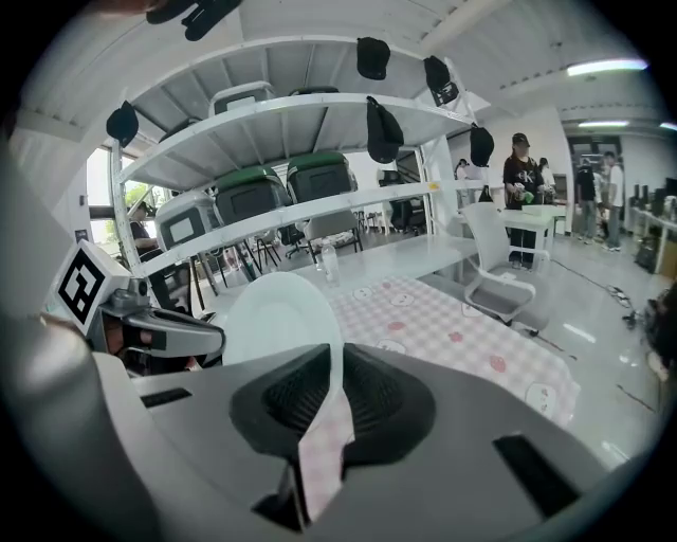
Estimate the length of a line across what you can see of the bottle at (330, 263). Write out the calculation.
Real size: about 20.2 cm
Opposite edges: (326, 239), (334, 284)
Size in pixels = sqrt((334 - 326)^2 + (284 - 239)^2) = 46 px
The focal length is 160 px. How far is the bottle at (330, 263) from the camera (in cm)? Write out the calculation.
Distance from the camera = focal length * real size / size in pixels = 160 * 20.2 / 46 = 70.3 cm
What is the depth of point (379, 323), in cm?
44.0
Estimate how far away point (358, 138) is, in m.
0.882
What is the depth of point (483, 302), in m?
0.695
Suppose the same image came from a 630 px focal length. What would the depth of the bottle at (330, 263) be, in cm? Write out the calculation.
Distance from the camera = focal length * real size / size in pixels = 630 * 20.2 / 46 = 276.7 cm
